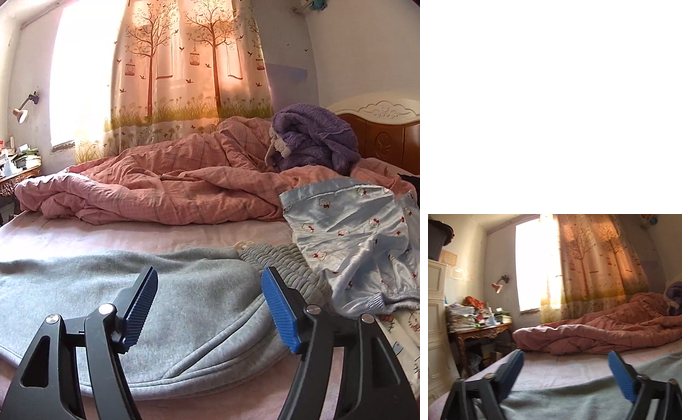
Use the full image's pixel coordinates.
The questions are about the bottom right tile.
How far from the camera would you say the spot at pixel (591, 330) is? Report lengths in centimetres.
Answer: 58.6
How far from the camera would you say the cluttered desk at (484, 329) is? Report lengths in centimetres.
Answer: 102.5
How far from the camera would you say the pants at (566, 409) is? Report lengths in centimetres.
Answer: 20.4
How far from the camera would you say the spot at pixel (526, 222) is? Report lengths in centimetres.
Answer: 155.6
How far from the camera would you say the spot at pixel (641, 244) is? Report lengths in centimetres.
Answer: 124.4
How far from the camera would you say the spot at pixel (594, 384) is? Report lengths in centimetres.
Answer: 26.3
